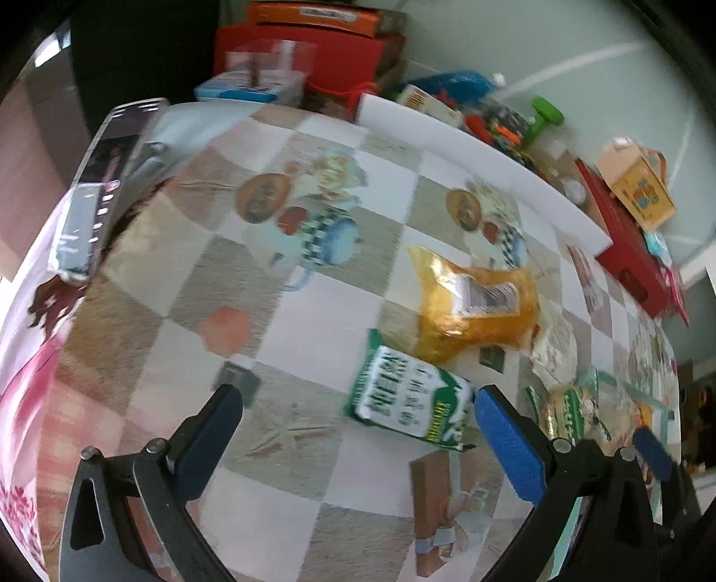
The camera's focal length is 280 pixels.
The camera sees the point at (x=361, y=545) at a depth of 11 cm.
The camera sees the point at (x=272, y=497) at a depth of 11 cm.
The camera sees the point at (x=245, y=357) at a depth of 15 cm.
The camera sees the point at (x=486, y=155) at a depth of 28 cm.
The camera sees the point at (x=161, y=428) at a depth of 11 cm.
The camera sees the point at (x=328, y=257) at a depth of 19 cm.
